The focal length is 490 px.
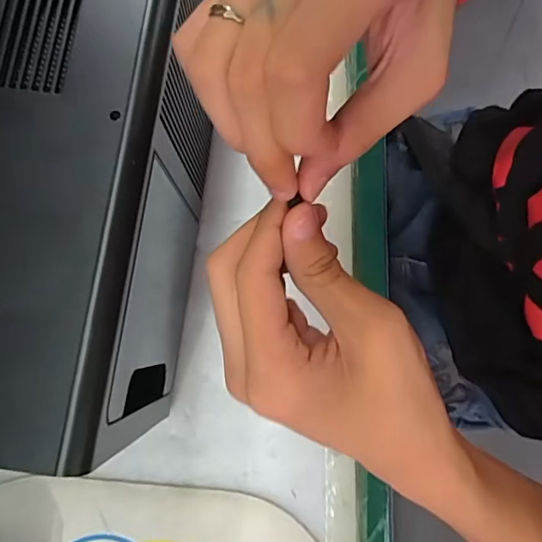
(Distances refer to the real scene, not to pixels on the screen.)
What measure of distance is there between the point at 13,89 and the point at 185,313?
230mm

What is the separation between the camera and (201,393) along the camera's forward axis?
0.41m

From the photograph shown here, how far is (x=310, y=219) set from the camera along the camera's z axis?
188 mm

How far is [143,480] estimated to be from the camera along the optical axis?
401mm

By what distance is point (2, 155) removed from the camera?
0.808 feet

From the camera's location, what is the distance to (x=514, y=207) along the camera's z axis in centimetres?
37.2

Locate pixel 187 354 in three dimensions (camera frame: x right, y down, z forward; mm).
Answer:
(-71, 70, 419)

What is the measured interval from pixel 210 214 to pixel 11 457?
24.9 cm

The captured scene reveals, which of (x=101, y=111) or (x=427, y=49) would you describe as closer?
(x=427, y=49)

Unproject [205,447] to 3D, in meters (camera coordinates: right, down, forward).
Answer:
(-0.054, 0.142, 0.406)

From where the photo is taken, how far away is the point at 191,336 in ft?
1.38

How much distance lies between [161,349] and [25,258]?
0.650 ft

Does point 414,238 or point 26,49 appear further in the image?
point 414,238

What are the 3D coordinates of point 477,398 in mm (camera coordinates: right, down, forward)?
(213, 131, 516)

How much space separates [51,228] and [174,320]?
0.20 metres

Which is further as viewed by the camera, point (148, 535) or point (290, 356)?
point (148, 535)

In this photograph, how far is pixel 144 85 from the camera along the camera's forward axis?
24.9 centimetres

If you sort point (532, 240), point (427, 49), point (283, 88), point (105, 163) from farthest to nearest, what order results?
point (532, 240) → point (105, 163) → point (427, 49) → point (283, 88)

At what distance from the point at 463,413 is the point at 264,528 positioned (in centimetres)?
26.8

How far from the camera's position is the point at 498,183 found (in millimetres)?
381

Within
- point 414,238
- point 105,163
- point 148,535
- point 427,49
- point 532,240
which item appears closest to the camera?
point 427,49

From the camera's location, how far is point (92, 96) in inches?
9.58
